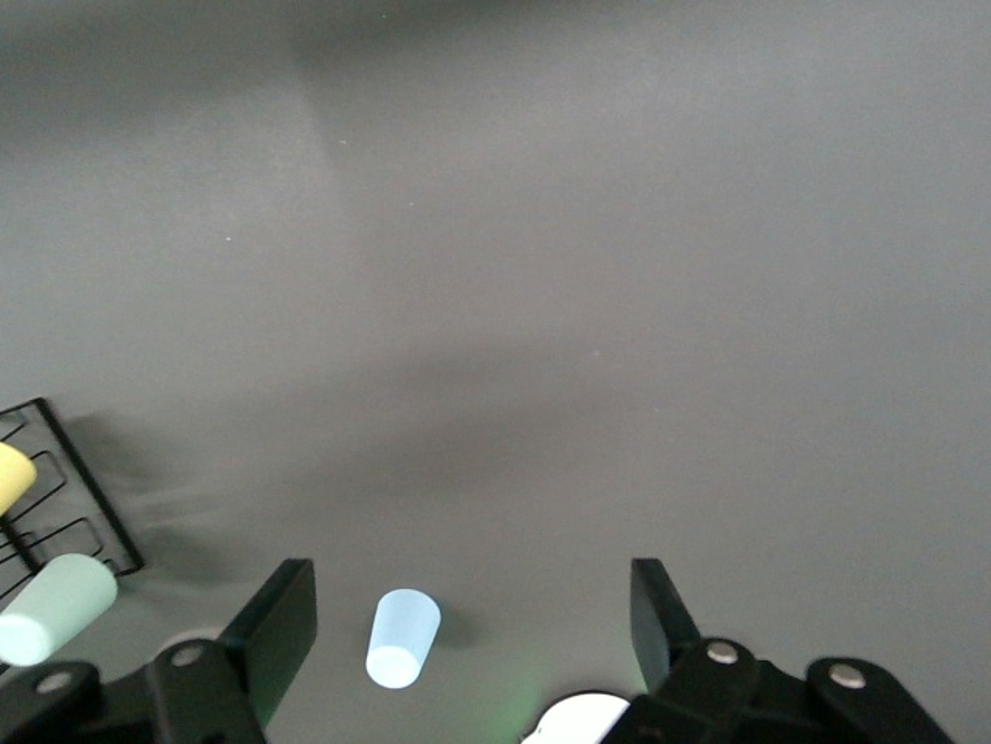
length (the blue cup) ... 10.6 cm
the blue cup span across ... 6.8 cm
